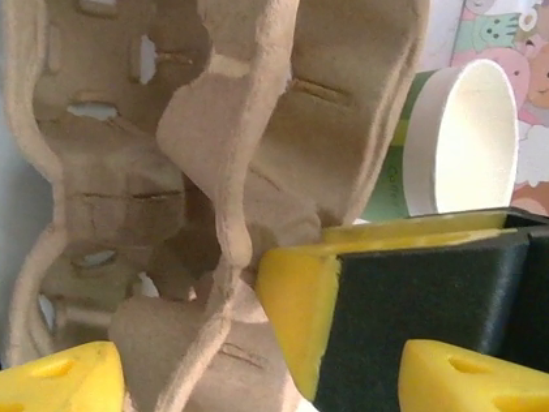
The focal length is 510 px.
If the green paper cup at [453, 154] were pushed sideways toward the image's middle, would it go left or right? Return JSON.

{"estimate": "left"}

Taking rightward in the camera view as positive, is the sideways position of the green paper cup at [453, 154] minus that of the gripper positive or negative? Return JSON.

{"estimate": "positive"}

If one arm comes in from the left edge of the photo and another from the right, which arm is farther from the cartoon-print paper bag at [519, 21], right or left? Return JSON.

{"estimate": "left"}

